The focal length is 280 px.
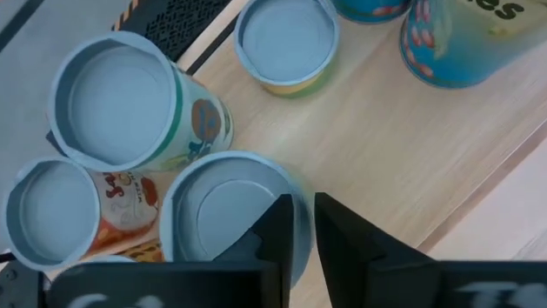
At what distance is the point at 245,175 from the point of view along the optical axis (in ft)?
0.380

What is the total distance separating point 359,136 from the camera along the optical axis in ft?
0.625

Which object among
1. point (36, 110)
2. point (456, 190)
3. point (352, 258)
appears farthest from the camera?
point (36, 110)

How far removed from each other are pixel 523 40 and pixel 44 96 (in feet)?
5.545

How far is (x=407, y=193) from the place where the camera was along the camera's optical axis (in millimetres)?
183

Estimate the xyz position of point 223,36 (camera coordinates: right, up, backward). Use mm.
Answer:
(-45, 104, -250)

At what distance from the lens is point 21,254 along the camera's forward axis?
6.13 inches

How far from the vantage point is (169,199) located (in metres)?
0.114

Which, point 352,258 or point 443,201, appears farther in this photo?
point 443,201

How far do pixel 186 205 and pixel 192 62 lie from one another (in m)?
0.173

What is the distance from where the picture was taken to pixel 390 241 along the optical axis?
66mm

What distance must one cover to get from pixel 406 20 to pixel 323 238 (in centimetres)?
15.8

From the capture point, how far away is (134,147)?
4.96 inches

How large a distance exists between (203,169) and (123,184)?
0.085 meters

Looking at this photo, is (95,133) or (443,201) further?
(443,201)

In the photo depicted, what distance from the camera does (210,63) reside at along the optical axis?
211mm

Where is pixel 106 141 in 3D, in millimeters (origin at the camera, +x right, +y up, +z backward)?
(-76, 6, -128)
